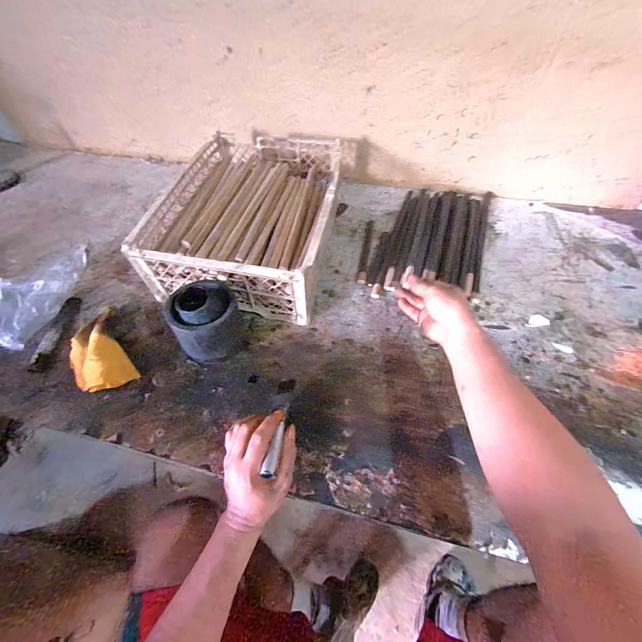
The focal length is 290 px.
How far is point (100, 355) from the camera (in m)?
0.471
